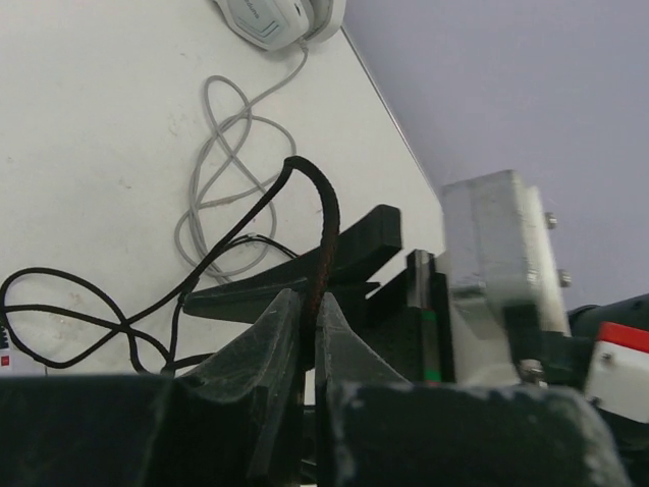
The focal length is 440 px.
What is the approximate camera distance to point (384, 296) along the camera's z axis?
21.2cm

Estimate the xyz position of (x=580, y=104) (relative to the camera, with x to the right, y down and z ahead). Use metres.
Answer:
(0.332, -0.180, 0.568)

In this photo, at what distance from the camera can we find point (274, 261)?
0.490m

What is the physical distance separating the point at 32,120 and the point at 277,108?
0.870 feet

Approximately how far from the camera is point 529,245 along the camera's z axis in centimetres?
11.5

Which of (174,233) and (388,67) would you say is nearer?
(174,233)

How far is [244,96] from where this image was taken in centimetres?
51.7

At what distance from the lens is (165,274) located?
1.353ft

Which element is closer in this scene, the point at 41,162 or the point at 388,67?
the point at 41,162

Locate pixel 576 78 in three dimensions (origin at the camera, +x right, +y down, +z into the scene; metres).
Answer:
(0.321, -0.209, 0.558)

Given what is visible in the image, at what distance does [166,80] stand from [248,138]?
0.338 ft

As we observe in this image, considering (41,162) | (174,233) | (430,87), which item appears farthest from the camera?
(430,87)

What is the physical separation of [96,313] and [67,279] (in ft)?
0.118

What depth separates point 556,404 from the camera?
0.033 metres

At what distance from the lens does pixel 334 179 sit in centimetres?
57.6

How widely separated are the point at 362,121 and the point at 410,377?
52.7cm

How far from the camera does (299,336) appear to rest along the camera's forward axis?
0.117 metres

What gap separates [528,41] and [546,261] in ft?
1.874

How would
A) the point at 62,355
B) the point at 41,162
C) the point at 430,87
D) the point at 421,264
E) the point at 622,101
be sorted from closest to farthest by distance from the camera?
the point at 421,264 < the point at 62,355 < the point at 41,162 < the point at 622,101 < the point at 430,87

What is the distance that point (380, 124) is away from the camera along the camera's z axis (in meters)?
0.661

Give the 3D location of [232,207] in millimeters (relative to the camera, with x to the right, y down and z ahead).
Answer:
(-98, -39, 473)

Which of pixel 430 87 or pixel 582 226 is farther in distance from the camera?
pixel 430 87

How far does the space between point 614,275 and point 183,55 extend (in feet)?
2.130
